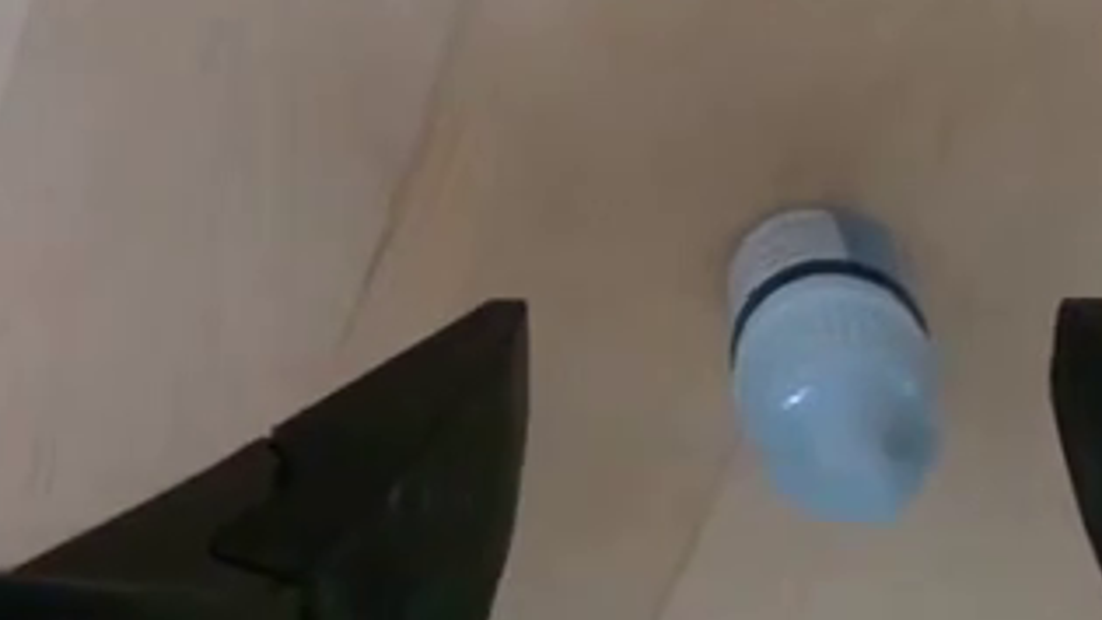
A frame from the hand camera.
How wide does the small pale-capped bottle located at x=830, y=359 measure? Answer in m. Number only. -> 0.02
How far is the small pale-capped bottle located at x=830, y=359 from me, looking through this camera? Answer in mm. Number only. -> 101
